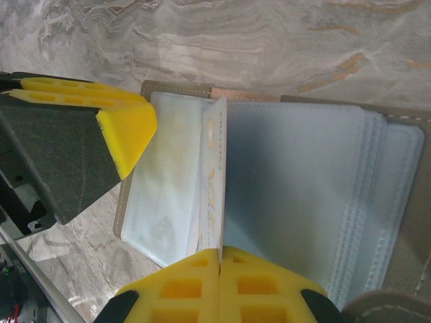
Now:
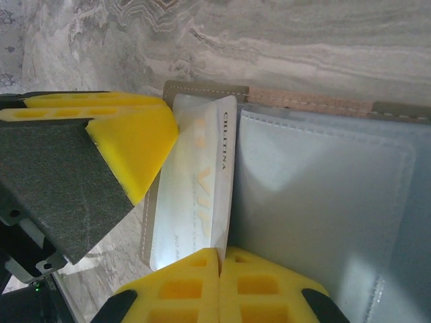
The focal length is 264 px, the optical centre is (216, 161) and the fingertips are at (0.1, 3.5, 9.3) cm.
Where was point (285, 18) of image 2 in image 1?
[185, 20]
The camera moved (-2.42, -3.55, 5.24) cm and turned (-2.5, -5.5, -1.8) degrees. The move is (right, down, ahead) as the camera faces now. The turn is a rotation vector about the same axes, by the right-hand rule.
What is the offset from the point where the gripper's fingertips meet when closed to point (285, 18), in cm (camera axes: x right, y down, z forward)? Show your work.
In image 1: (185, 20)
Lens distortion: small
Corrected for the turn = (185, 20) rotated by (2.5, 5.5, 1.8) degrees = (215, 5)
Shift in x = 215 - 285 = -70 px
Pixels from centre = 215 - 216 = -1 px
Depth = (focal length · move right - pixels from centre · move ahead) / shift = (264 · (-2.42) - (-1) · 5.24) / (-70) = (-638.88 - (-5.24)) / (-70) = -633.64 / (-70) = 9.1 cm
Right of the camera = (x - centre x) · depth / focal length = (285 - 216) · 9.1 / 264 = 2.4 cm
Down from the camera = (y - centre y) · depth / focal length = (18 - 161) · 9.1 / 264 = -4.9 cm
From the fingertips = (right, down, depth) - fingertips = (2.4, -4.9, 9.1) - (0.1, 3.5, 9.3) = (2.3, -8.4, -0.2) cm
Would closing now pinch that exact spot? no
